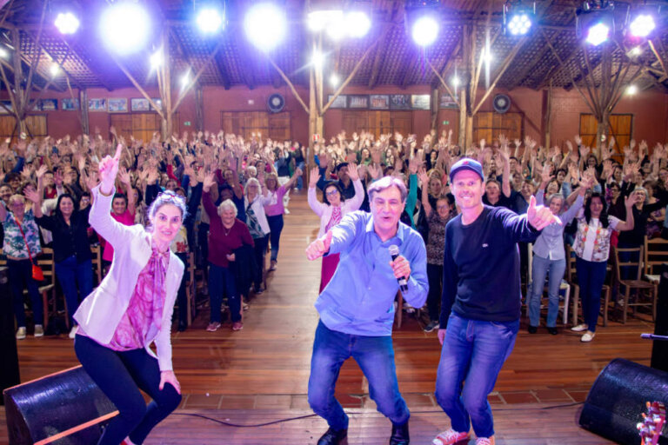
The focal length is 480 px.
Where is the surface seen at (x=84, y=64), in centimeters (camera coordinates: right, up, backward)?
(-752, 477, -1448)

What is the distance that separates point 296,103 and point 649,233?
12.2 meters

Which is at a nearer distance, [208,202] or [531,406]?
[531,406]

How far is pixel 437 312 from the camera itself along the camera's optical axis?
4.54 meters

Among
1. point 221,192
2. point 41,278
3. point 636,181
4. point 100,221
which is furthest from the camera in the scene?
point 636,181

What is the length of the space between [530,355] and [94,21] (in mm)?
13751

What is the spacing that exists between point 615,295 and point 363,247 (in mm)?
3998

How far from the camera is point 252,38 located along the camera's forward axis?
1292cm

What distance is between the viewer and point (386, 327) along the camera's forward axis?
2.26 meters

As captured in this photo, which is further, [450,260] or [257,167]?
[257,167]

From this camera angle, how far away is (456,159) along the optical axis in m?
6.27

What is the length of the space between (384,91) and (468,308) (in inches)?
570

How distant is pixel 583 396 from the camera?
10.3ft

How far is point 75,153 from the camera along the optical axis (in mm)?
6973

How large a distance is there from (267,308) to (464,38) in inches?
360

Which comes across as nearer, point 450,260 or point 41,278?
point 450,260

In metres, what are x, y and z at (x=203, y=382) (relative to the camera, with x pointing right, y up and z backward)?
(-0.92, -1.13, -3.38)

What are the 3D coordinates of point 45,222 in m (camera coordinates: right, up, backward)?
(-2.43, 0.00, -4.04)

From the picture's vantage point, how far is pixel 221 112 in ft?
52.6

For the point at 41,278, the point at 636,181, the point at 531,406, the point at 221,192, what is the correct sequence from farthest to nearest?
the point at 636,181 → the point at 221,192 → the point at 41,278 → the point at 531,406

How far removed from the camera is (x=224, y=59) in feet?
46.9

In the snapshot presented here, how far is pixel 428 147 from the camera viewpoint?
9000 millimetres

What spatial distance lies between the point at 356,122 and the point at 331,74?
242 cm
